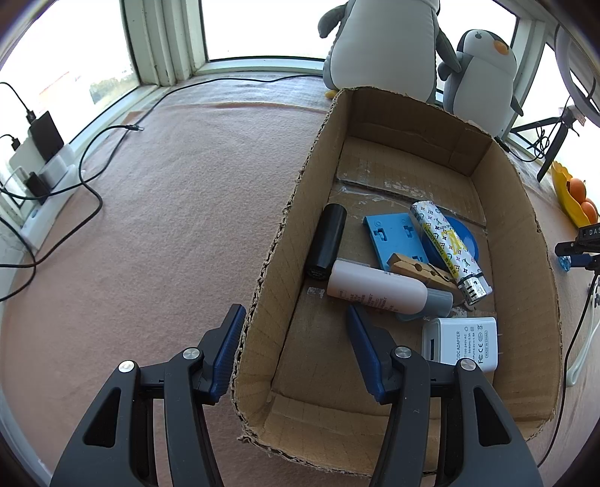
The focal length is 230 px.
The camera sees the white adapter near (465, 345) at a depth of 0.092 meters.
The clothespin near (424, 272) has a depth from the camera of 0.120 meters.
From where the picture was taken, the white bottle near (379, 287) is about 0.110 meters away.
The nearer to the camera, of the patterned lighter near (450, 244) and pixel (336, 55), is the patterned lighter near (450, 244).
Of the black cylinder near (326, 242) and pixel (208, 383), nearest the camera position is pixel (208, 383).
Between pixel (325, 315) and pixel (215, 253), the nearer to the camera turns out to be pixel (325, 315).
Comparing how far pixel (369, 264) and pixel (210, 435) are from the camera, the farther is pixel (369, 264).
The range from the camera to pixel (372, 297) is 0.111 meters.
